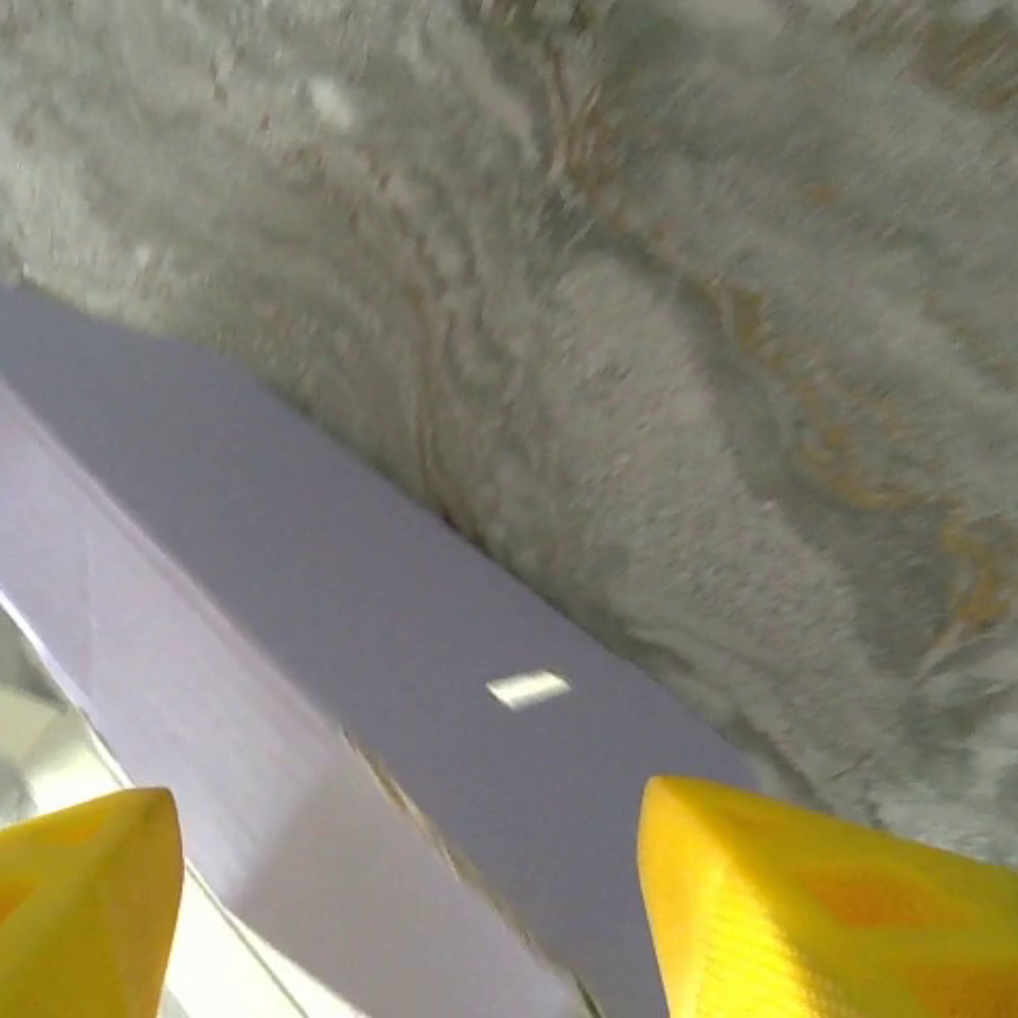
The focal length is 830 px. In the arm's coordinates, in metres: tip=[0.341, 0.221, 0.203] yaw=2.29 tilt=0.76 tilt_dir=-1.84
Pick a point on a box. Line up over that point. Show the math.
Box: pixel (406, 762)
Spot straight below the gripper: (673, 718)
Offset right in the image ~ -0.024 m
Offset up in the image ~ 0.001 m
Image right, in the arm's axes = (cos(yaw), sin(yaw)) = (cos(2.29), sin(2.29)) = (-0.659, 0.752)
Image up, in the arm's axes = (-sin(yaw), cos(yaw)) = (-0.752, -0.659)
Move = offset right * image right + offset up * image up = -0.024 * (-0.659, 0.752) + 0.001 * (-0.752, -0.659) = (0.015, -0.019) m
New position = tip + move = (0.341, 0.221) + (0.015, -0.019) = (0.356, 0.202) m
Length of the move = sqrt(0.015**2 + (-0.019)**2) = 0.024 m
Lined up before moving (within 0.02 m)? 0.024 >= 0.02, so no
